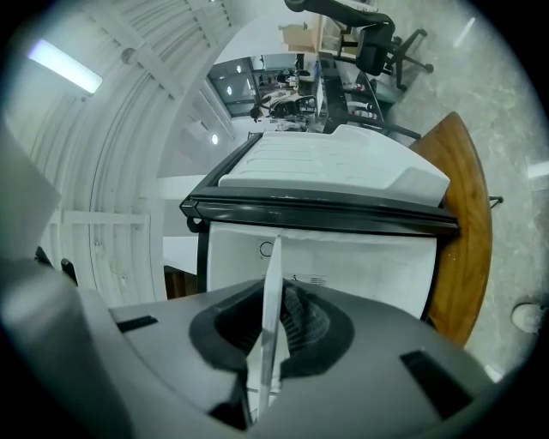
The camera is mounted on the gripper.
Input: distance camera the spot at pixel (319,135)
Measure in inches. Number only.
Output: 13.8
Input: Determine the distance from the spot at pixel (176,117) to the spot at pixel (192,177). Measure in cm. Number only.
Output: 118.9
